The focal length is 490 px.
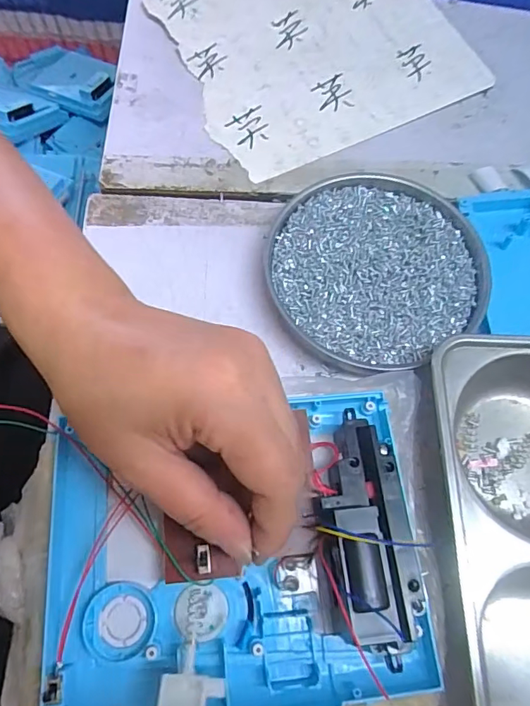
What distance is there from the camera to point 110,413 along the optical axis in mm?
174

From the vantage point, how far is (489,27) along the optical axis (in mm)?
418

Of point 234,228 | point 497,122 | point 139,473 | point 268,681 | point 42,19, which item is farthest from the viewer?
point 42,19

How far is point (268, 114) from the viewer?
365 mm

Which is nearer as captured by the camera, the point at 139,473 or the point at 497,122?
the point at 139,473

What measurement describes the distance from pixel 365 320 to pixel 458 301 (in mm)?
59

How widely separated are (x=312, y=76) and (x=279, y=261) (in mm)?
174

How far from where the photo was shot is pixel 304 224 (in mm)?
317

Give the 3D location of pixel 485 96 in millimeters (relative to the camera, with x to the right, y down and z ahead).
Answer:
(172, -201, 381)

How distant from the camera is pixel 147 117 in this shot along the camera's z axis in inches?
14.43

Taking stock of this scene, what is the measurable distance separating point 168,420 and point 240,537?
5.6cm

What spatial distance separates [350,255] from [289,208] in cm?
5.0

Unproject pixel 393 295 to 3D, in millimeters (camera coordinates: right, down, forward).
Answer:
(81, -36, 309)

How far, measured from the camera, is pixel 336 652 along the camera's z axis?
213 mm

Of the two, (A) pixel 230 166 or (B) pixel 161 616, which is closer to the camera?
(B) pixel 161 616

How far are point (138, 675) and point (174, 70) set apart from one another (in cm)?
40.3

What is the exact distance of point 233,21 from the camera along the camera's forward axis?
40.0 centimetres

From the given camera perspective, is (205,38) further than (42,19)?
No

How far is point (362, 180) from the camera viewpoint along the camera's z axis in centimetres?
32.7

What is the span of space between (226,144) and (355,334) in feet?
0.567

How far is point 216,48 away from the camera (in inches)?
15.33

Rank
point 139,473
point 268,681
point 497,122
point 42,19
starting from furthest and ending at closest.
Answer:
1. point 42,19
2. point 497,122
3. point 268,681
4. point 139,473

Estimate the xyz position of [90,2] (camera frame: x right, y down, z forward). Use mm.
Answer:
(-356, -716, 993)
